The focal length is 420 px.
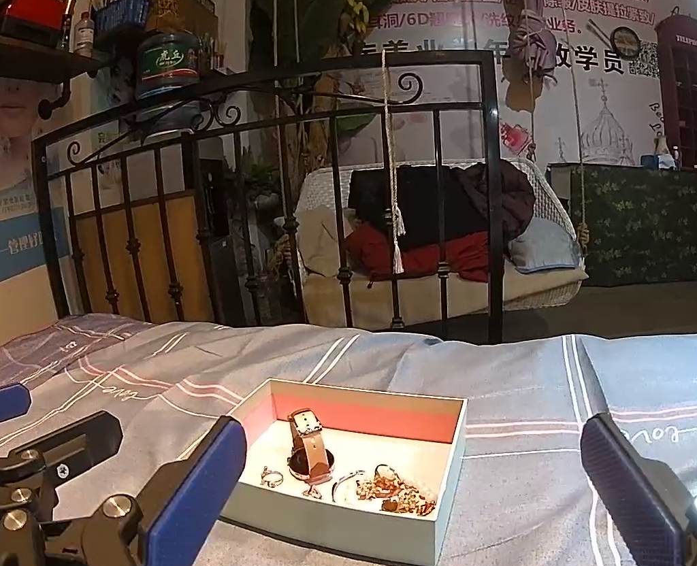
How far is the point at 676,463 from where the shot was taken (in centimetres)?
22.7

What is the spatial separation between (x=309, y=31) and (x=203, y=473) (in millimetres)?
2119

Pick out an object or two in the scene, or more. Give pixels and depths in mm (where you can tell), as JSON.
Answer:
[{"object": "small bangle", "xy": [344, 479]}, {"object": "shallow pale-blue box", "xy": [339, 526], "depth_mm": 232}, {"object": "ring", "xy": [271, 476]}, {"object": "tan strap", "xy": [312, 450], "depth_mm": 310}, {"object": "black iron headboard", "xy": [288, 225]}]

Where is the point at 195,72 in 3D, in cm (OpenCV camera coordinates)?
(-59.0, -76.7, 133.7)

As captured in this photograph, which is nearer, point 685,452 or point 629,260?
point 685,452

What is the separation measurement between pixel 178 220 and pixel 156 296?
0.697ft

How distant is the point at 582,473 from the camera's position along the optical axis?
0.27 meters

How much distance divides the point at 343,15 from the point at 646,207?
1987mm

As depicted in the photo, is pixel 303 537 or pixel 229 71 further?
pixel 229 71

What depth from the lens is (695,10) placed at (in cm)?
183.3

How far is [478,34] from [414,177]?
1.39m

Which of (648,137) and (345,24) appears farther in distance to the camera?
(648,137)

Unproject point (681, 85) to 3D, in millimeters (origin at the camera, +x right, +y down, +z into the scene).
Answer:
(2232, -1433, 1984)

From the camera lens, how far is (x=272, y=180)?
2288 mm

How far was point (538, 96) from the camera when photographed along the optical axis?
89.92 inches

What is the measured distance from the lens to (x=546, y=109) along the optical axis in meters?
2.30

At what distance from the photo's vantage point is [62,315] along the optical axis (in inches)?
42.37

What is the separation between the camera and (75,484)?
0.30 metres
